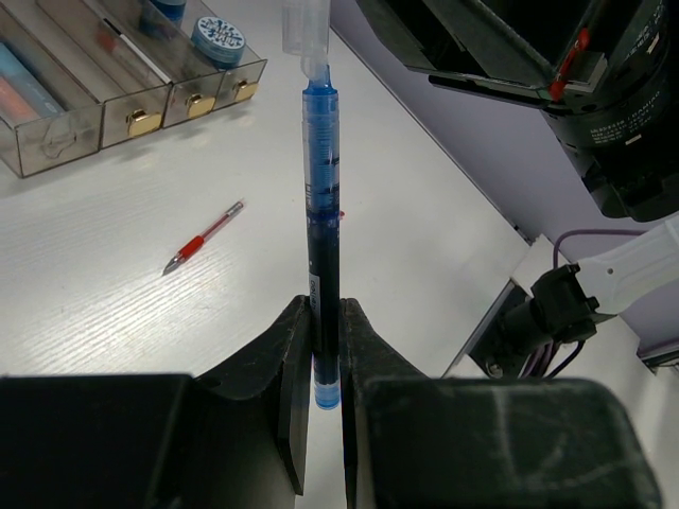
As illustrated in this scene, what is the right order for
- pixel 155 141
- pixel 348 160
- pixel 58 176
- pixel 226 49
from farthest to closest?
pixel 348 160 → pixel 226 49 → pixel 155 141 → pixel 58 176

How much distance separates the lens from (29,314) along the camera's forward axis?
0.325 meters

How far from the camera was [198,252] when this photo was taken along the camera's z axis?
427mm

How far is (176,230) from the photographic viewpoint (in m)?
0.427

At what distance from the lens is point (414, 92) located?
2.743ft

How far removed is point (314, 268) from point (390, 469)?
0.092 m

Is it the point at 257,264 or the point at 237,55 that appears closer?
the point at 257,264

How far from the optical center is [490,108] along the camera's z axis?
2.520 feet

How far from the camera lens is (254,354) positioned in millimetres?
91

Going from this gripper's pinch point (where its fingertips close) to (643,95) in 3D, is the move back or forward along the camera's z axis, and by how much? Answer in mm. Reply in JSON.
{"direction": "forward", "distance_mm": 21}

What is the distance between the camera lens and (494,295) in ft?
2.104

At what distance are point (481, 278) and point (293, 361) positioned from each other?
60.0 centimetres

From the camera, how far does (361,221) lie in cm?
57.4

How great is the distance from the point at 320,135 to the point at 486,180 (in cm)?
79.1

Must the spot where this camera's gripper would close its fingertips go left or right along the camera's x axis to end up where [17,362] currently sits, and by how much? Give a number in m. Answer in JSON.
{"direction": "left", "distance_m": 0.236}

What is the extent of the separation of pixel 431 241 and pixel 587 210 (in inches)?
13.24

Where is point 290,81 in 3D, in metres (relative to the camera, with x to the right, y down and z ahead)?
(-0.083, -0.285, 0.657)

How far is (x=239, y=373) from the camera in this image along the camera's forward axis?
0.262ft

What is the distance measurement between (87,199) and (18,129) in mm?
80

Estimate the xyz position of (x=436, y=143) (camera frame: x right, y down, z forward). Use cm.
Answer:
(18.0, -22.3, 79.1)

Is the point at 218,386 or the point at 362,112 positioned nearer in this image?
the point at 218,386

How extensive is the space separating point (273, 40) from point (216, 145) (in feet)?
0.957

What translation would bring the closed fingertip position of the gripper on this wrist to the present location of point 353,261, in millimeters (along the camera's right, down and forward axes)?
(20, -15, 380)

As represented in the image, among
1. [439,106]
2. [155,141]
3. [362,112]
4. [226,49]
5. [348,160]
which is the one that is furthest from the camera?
[439,106]

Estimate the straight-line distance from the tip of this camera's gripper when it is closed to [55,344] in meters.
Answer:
0.285

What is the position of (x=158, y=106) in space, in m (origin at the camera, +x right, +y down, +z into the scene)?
(-0.199, -0.167, 0.446)

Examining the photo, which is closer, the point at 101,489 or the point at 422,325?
the point at 101,489
